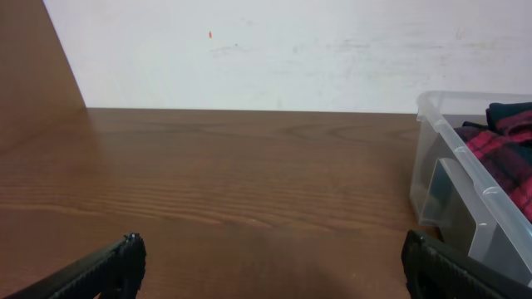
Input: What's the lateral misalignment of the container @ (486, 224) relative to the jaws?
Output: 15.4 cm to the right
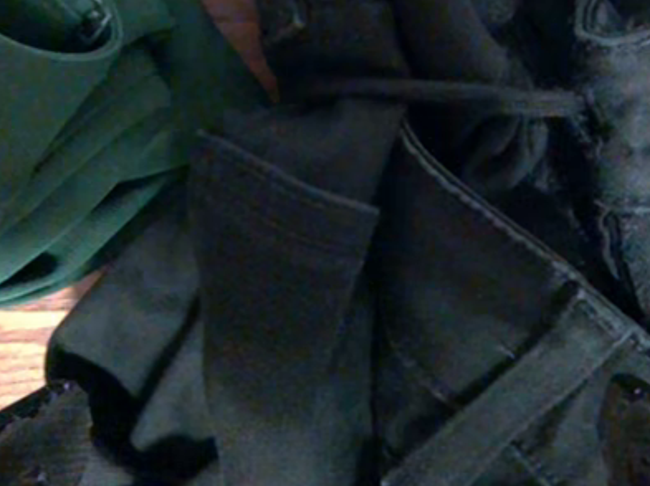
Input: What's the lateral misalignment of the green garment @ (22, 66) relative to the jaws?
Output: 4.9 cm to the left
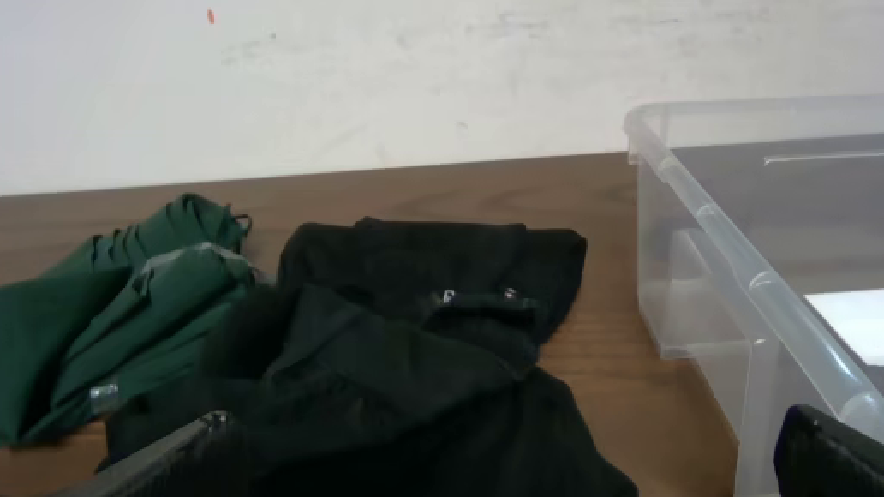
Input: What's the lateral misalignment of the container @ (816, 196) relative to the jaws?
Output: 21.6 cm to the right
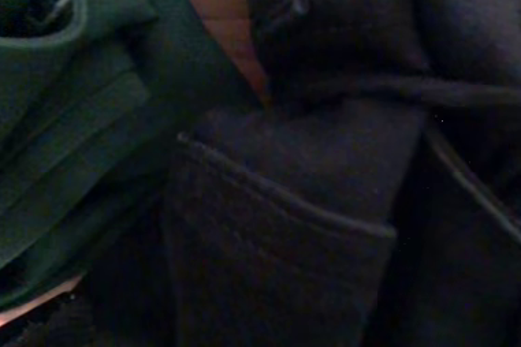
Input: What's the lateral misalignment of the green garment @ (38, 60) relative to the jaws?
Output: 3.4 cm to the left
